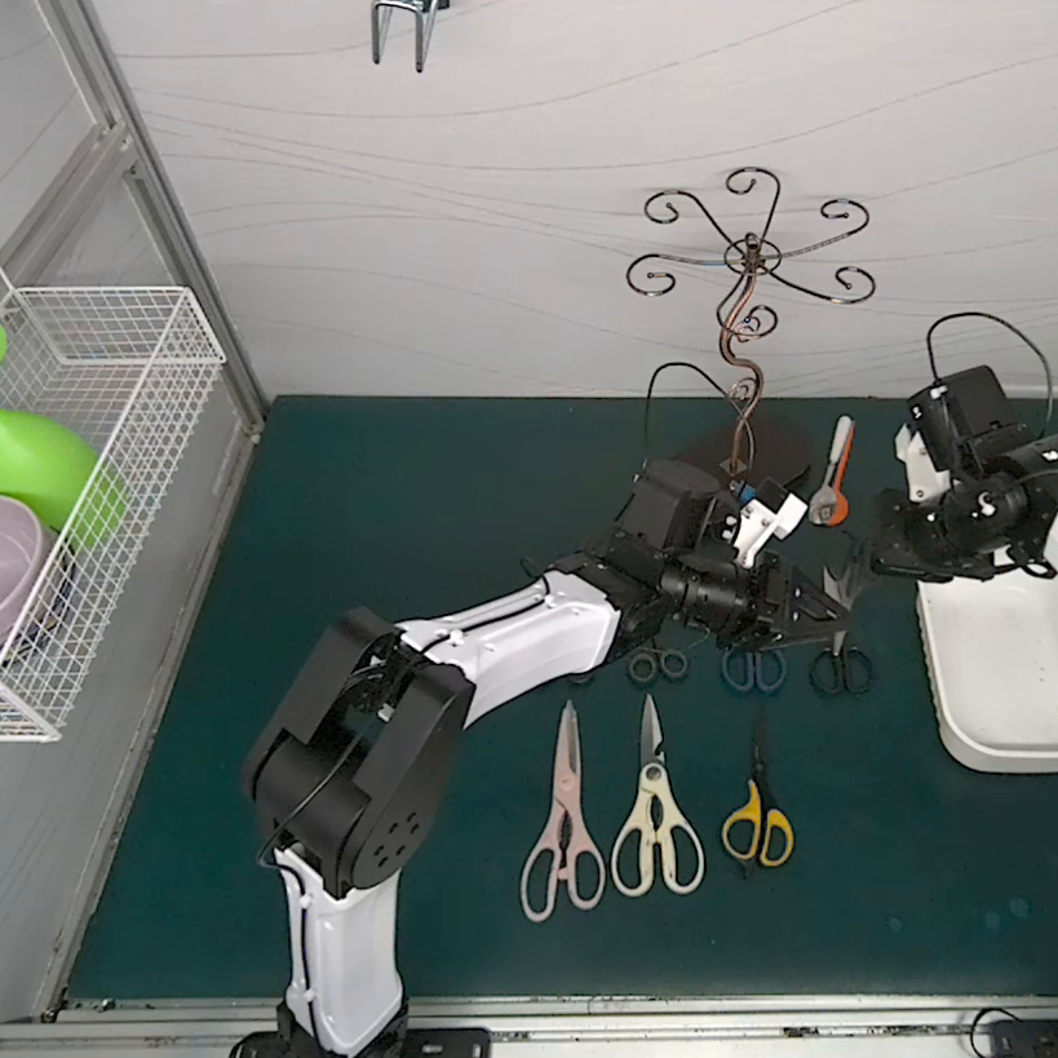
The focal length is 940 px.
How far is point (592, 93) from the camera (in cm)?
95.3
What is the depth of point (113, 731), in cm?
95.5
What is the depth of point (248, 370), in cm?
120.8
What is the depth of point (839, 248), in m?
0.923
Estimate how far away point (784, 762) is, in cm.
94.8
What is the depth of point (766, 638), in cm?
77.5
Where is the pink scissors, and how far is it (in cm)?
(572, 857), 86.4 cm
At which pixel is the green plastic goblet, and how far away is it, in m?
(80, 496), 0.627 m
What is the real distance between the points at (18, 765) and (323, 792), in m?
0.517
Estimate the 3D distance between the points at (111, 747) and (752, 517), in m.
0.682
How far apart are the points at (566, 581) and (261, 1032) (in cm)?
46.1
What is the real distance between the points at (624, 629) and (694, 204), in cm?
48.0
